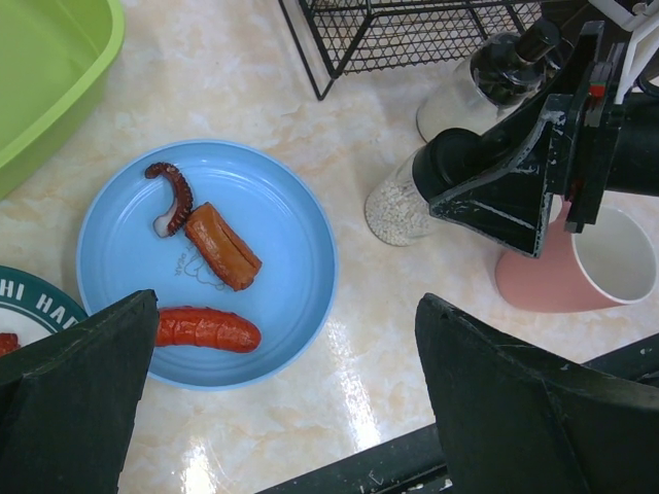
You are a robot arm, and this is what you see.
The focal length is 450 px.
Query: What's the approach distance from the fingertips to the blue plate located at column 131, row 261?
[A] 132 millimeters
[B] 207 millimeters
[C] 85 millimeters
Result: A
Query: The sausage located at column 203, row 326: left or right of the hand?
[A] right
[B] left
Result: B
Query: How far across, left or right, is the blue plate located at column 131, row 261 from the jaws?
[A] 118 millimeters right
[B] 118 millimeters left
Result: B
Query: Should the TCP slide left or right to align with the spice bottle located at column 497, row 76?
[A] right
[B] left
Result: A
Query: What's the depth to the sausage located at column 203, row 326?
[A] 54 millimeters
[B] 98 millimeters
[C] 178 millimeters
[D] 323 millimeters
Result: D
